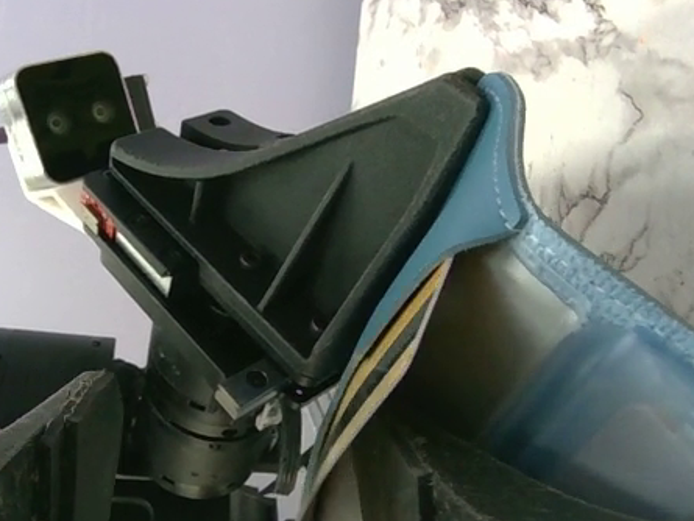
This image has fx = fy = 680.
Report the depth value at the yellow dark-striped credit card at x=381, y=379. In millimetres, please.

118 millimetres

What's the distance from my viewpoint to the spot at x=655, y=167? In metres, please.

0.221 metres

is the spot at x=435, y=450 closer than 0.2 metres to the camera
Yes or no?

Yes

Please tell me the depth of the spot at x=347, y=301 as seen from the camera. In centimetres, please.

17.2 centimetres

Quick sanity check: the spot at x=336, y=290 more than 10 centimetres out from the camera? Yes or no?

Yes

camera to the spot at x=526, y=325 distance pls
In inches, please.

4.6 inches

